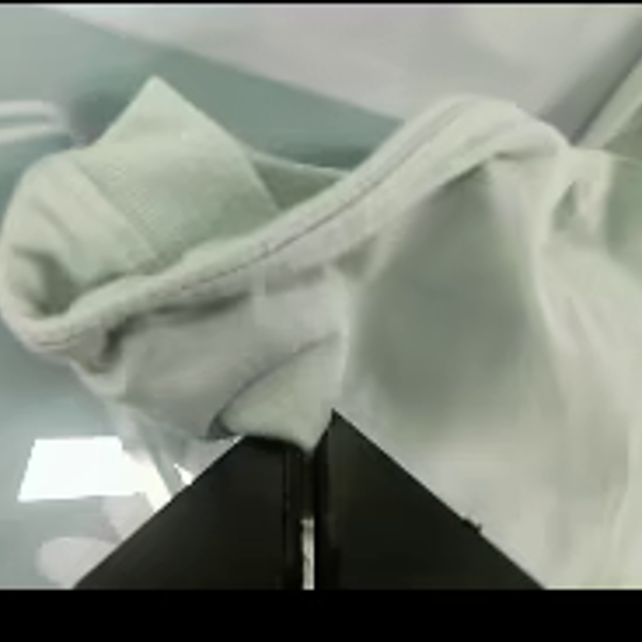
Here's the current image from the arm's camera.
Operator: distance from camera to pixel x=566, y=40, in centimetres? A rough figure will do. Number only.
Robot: 22
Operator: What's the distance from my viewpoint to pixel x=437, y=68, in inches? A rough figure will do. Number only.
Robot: 8
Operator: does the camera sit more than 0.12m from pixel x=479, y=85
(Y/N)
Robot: Y
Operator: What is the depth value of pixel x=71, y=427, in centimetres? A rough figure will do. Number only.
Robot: 18
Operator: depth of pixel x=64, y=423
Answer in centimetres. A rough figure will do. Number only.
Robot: 18
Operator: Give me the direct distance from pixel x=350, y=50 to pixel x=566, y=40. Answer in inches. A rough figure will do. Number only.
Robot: 3
